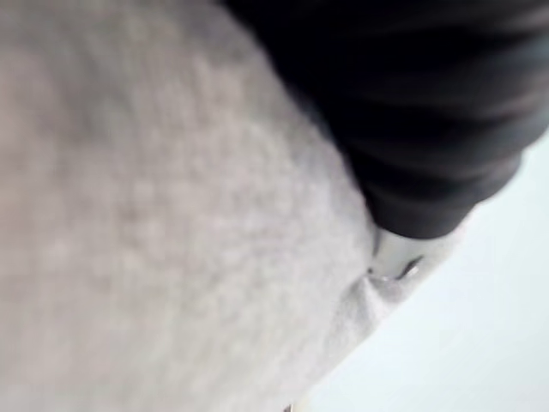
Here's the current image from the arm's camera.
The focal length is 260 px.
viewer distance to the spot at x=249, y=233: 2.5 inches
viewer distance to the spot at x=287, y=263: 2.9 inches
viewer distance to the spot at x=398, y=263: 3.5 inches
